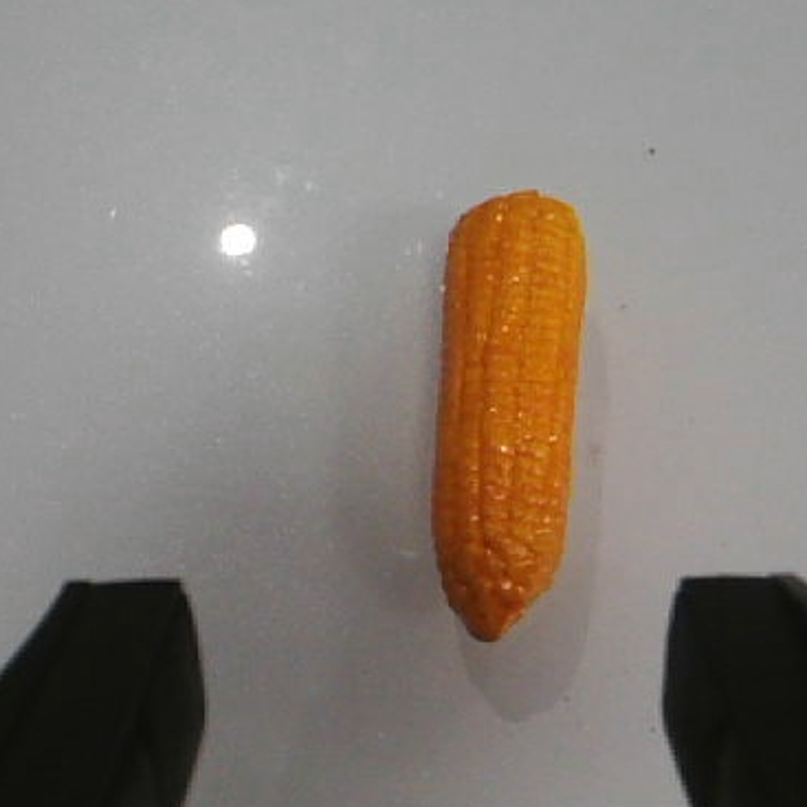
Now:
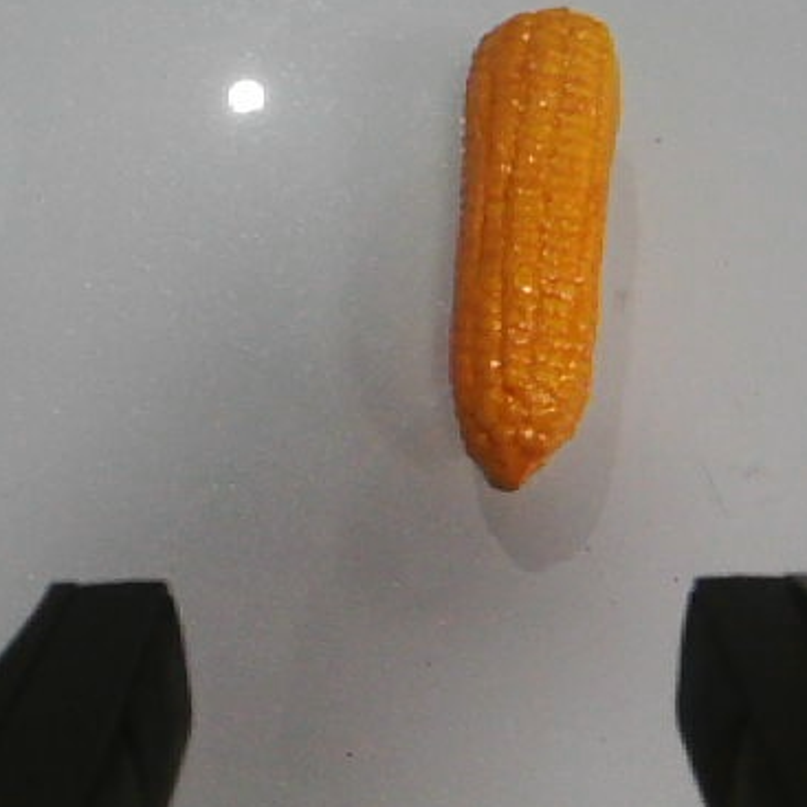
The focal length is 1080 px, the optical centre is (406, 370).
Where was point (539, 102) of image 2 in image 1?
[512, 277]
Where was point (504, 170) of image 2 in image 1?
[481, 338]
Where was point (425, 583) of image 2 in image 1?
[408, 734]
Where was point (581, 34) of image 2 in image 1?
[549, 215]
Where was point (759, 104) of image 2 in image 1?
[716, 273]
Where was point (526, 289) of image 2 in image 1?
[502, 448]
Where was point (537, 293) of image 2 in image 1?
[513, 452]
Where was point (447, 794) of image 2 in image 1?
out of view
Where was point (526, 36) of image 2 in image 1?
[499, 217]
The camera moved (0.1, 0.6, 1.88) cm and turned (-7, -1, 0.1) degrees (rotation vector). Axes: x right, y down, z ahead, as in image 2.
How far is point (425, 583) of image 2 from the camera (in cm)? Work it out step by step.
Same point in image 1: (408, 734)
Lens distortion: small
Corrected for the turn = (408, 734) rotated by (7, 1, -0.1) degrees = (427, 592)
Disparity in y = 592 - 583 = 9 px, too small to triangulate
Estimated depth ≈ 30.0 cm
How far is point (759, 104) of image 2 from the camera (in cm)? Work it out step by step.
Same point in image 1: (716, 273)
Lens distortion: small
Corrected for the turn = (716, 273) rotated by (7, 1, -0.1) degrees = (742, 136)
Disparity in y = 136 - 104 = 32 px
Pixels from centre = 136 - 370 = -234 px
Depth = (focal length × move down - pixels from centre × move ahead) / disparity = (1080 × 0.6 - (-234) × 1.88) / 32 = (648 - (-439.92)) / 32 = 1087.92 / 32 = 34.0 cm
